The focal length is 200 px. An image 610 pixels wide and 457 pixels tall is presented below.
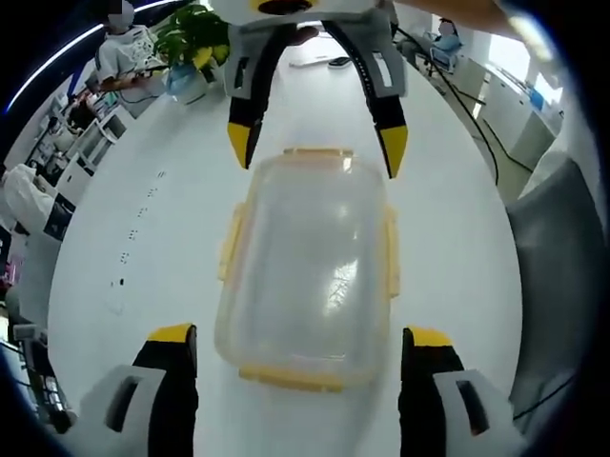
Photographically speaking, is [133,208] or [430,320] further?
[133,208]

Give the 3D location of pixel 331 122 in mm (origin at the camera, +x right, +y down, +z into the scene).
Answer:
(49, -189, 294)

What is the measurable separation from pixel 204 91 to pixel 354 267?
0.66m

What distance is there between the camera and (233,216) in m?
0.23

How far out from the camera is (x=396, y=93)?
9.5 centimetres

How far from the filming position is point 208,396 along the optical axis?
0.14m

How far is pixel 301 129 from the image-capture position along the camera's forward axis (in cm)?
29.3

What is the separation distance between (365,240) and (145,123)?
0.84m

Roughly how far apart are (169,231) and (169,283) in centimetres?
7.6

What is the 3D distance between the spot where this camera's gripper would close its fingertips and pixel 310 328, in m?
0.04

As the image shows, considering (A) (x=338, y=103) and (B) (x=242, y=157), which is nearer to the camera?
(B) (x=242, y=157)

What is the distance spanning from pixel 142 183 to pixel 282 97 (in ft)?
1.14

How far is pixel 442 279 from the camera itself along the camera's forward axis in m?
0.17

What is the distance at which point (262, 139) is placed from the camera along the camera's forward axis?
294 mm

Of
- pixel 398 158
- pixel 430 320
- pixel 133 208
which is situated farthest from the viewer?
pixel 133 208

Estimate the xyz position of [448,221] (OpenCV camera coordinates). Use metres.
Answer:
(0.177, -0.018, 0.195)

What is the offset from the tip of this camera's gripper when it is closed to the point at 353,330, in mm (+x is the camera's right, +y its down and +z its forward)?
(45, 27, 24)

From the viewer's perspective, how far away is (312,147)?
0.885 ft

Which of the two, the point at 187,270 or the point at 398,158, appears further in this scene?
the point at 187,270

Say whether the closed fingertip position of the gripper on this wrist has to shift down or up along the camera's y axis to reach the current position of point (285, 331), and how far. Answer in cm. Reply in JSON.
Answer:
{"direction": "down", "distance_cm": 2.9}

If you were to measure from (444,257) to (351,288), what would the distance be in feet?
0.39

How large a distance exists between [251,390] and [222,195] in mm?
235

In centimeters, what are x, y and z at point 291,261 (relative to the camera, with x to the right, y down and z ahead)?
(-0.9, 2.3, 17.9)

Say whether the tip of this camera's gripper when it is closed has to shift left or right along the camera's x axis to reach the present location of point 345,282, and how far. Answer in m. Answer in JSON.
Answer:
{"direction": "right", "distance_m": 0.040}

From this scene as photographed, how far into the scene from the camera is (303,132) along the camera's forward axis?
288 mm

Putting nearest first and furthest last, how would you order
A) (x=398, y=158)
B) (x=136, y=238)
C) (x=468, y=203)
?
1. (x=398, y=158)
2. (x=468, y=203)
3. (x=136, y=238)

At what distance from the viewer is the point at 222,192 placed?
0.25 metres
